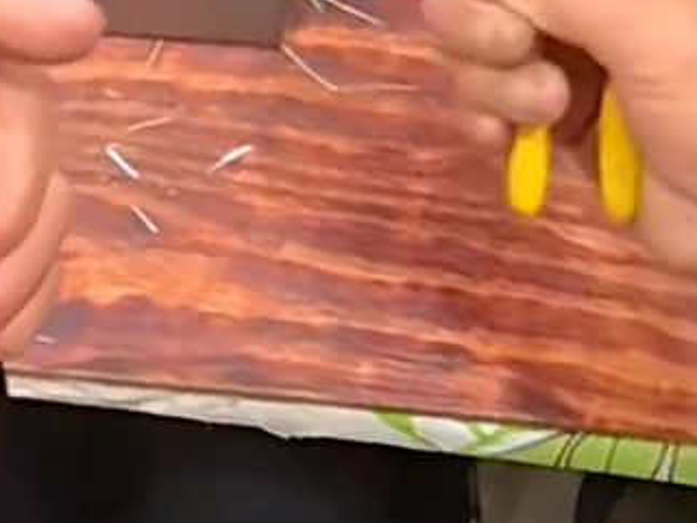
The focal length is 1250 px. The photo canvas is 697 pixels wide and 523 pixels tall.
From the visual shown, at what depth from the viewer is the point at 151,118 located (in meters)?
0.482

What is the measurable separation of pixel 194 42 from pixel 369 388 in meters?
0.153

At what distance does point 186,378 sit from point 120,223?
0.212 ft

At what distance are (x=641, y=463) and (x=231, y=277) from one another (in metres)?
0.170

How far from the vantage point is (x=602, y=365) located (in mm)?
472

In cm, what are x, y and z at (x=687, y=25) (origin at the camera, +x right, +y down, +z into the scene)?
(7.8, -5.5, 29.4)

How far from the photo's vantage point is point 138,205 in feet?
1.543

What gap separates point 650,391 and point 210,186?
0.178m

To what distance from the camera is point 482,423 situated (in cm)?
48.0

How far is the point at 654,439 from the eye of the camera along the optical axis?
0.471m

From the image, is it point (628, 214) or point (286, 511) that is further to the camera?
point (286, 511)

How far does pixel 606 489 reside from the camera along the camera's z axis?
4.022 ft

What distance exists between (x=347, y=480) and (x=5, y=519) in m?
0.292

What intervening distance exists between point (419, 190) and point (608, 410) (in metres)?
0.105

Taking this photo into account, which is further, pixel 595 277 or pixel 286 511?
pixel 286 511

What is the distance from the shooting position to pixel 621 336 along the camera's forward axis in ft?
1.562

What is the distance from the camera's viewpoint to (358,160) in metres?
0.485

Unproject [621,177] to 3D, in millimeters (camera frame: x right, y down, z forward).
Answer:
(71, -22, 335)

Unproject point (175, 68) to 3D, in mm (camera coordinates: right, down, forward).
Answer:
(-68, -76, 489)

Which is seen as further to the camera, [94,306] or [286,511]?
[286,511]

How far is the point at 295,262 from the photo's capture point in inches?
18.52

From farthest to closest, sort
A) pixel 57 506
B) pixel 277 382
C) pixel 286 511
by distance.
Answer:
pixel 57 506 > pixel 286 511 > pixel 277 382

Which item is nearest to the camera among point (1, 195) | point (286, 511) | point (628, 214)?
point (1, 195)
